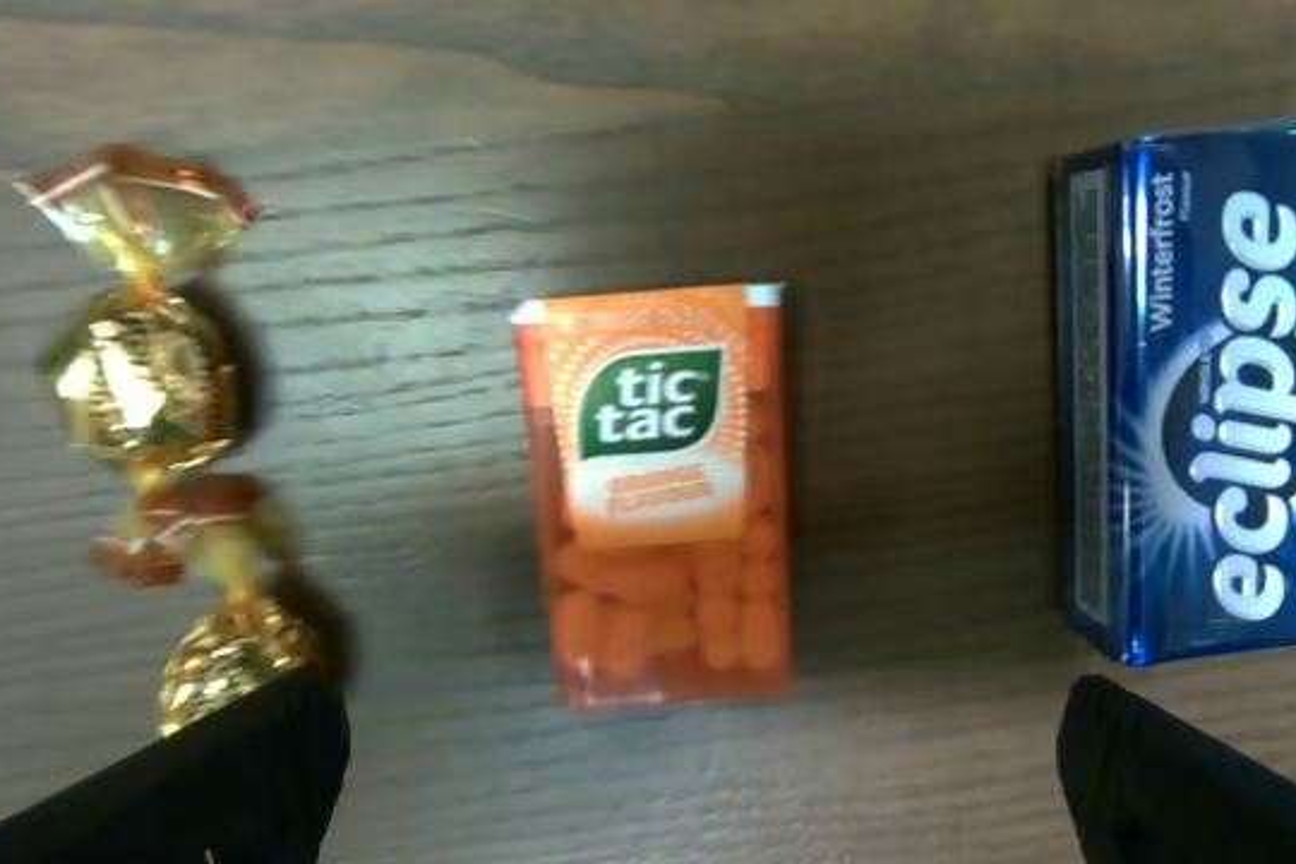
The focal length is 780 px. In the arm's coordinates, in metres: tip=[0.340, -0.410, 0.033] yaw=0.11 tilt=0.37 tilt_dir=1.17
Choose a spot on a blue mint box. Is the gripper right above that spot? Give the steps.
Blue mint box: pixel (1227, 385)
Going straight down, the gripper lands at: (671, 649)
Offset right in the picture ≈ 0.079 m
Offset up in the picture ≈ 0.041 m
Picture right, in the arm's axes = (cos(yaw), sin(yaw)) = (cos(0.11), sin(0.11)) = (0.994, 0.110)
Picture up, in the arm's axes = (-sin(yaw), cos(yaw)) = (-0.110, 0.994)
Move = offset right * picture right + offset up * picture up = 0.079 * (0.994, 0.110) + 0.041 * (-0.110, 0.994) = (0.074, 0.049) m
Goal = tip + move = (0.340, -0.410) + (0.074, 0.049) = (0.414, -0.361) m
Distance to move = sqrt(0.074^2 + 0.049^2) = 0.089 m
Lined up (within 0.02 m)? 0.089 >= 0.02, so no
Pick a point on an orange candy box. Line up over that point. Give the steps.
Orange candy box: pixel (654, 500)
Going straight down, the gripper lands at: (671, 649)
Offset right in the picture ≈ -0.002 m
Offset up in the picture ≈ 0.023 m
Picture right, in the arm's axes = (cos(yaw), sin(yaw)) = (cos(0.11), sin(0.11)) = (0.994, 0.110)
Picture up, in the arm's axes = (-sin(yaw), cos(yaw)) = (-0.110, 0.994)
Move = offset right * picture right + offset up * picture up = -0.002 * (0.994, 0.110) + 0.023 * (-0.110, 0.994) = (-0.005, 0.023) m
Goal = tip + move = (0.340, -0.410) + (-0.005, 0.023) = (0.335, -0.387) m
Distance to move = sqrt((-0.005)^2 + 0.023^2) = 0.024 m
Lined up before the move (within 0.02 m)? 0.024 >= 0.02, so no
